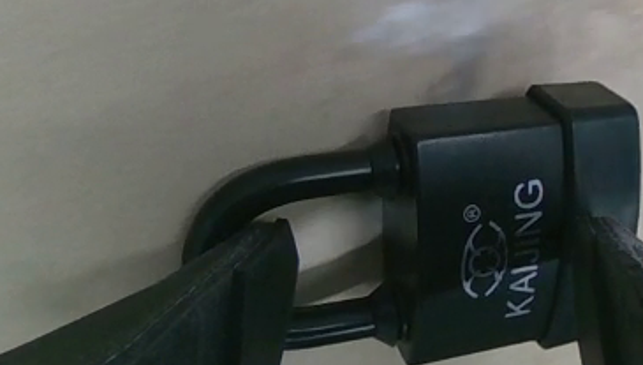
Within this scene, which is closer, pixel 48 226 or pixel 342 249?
pixel 48 226

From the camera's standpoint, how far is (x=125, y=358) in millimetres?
88

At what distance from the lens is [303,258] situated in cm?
16.4

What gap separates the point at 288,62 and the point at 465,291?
56 millimetres

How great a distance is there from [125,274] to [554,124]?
0.085 m

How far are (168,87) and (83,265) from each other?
0.116 feet

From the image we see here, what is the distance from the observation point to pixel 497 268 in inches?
5.80

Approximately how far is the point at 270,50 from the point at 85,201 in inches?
1.62

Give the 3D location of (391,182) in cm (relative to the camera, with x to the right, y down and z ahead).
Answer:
(1.4, 0.0, 14.7)

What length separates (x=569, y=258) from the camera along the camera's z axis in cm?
15.0

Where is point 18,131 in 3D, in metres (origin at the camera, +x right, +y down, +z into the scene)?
(-0.048, -0.009, 0.133)

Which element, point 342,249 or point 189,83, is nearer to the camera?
point 189,83

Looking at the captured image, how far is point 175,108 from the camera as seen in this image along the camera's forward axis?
0.461 feet

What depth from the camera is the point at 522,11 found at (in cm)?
15.9

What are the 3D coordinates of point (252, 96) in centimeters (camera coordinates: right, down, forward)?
(-1.2, -1.6, 14.5)

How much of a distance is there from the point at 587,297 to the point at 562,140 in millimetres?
31

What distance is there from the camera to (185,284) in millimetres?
112

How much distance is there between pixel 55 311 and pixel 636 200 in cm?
11.2

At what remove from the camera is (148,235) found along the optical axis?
0.149 m

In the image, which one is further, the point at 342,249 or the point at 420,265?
the point at 342,249

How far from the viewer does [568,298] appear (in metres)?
0.153
